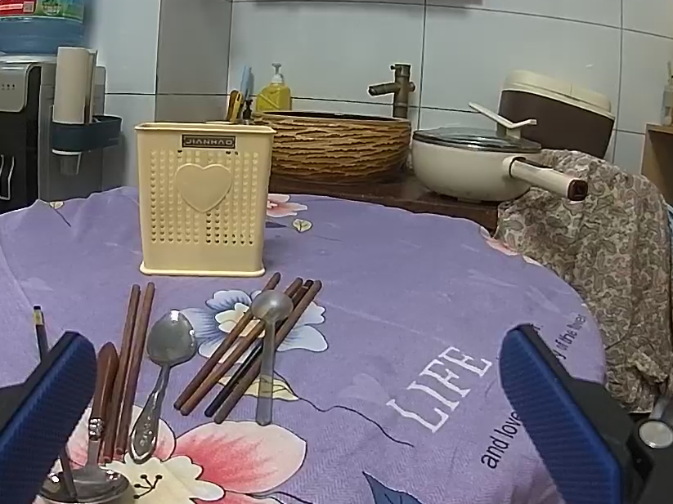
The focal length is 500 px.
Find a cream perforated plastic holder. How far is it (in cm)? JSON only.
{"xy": [205, 201], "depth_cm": 49.7}
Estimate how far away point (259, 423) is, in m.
0.27
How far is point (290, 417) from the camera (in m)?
0.28
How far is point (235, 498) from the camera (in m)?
0.21
